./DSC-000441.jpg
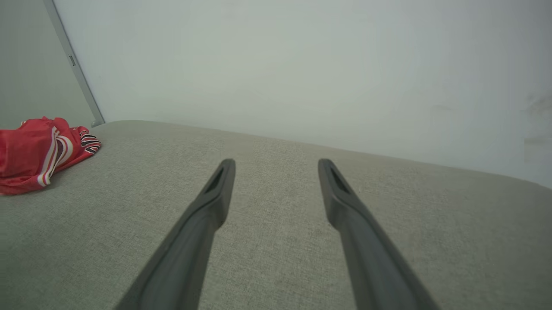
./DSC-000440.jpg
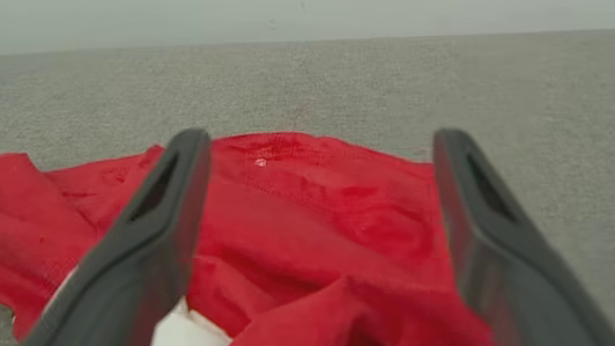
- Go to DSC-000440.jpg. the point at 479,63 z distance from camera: 426 mm
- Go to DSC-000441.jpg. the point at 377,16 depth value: 437 mm
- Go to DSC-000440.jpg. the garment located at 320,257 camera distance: 231 mm
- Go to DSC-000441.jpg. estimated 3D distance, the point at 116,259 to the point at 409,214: 368 mm
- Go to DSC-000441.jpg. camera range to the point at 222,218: 85 mm
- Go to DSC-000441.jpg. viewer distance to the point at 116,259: 232 mm
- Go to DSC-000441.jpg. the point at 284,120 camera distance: 626 mm
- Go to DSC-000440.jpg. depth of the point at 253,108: 396 mm
